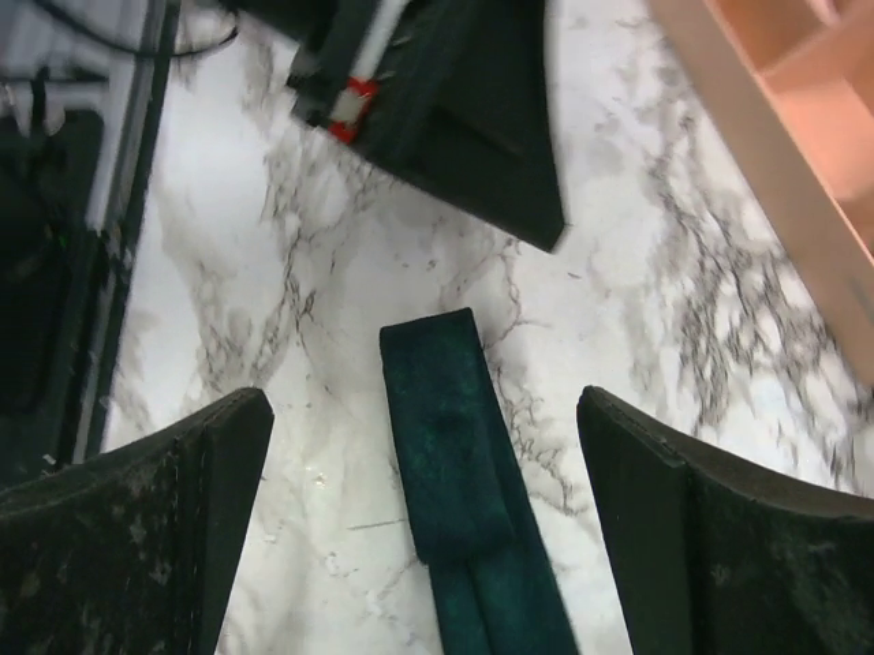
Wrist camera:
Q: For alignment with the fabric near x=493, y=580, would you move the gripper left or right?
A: Right.
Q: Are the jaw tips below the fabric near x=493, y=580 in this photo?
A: No.
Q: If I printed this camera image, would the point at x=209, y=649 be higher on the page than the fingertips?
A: No.
